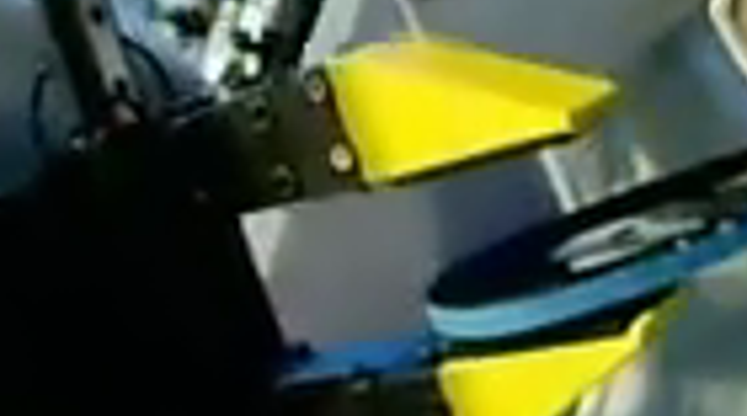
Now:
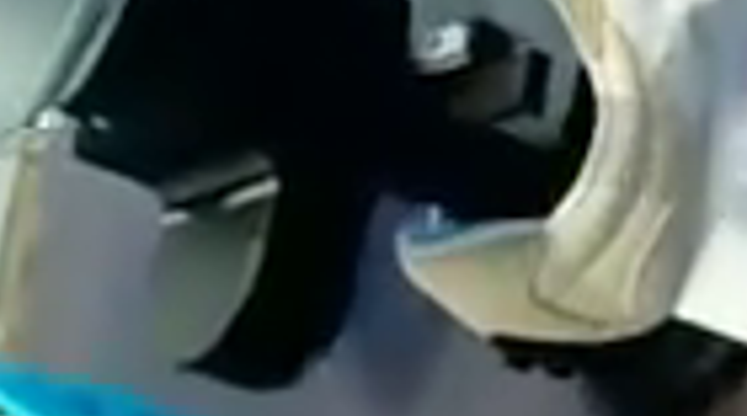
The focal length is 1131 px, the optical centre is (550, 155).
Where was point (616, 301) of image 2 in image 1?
out of view
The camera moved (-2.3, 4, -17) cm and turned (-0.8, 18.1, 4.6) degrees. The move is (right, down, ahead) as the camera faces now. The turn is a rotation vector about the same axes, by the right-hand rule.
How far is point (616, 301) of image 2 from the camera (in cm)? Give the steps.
Match in image 1: out of view, so can't triangulate
Depth ≈ 35.5 cm
